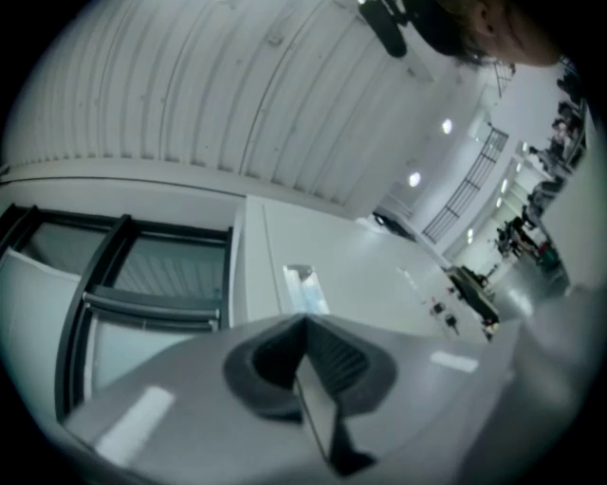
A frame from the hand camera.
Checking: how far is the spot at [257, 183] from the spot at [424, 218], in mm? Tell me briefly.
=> The 3D distance between the spot at [257, 183] and the spot at [424, 218] comes to 6865 mm.
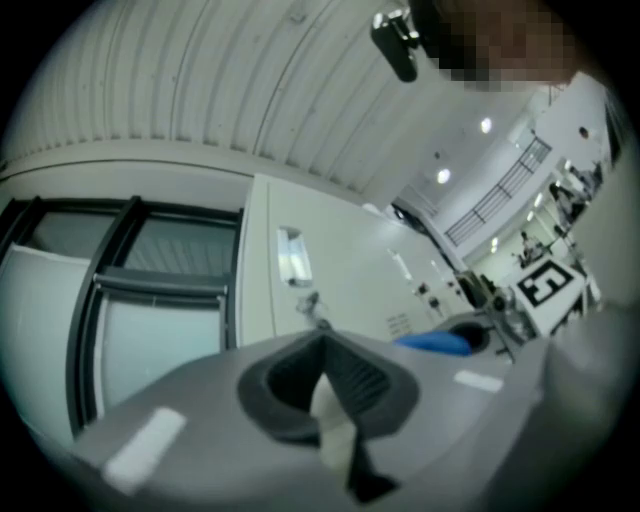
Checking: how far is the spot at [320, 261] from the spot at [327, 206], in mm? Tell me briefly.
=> The 3D distance between the spot at [320, 261] and the spot at [327, 206] comes to 180 mm.
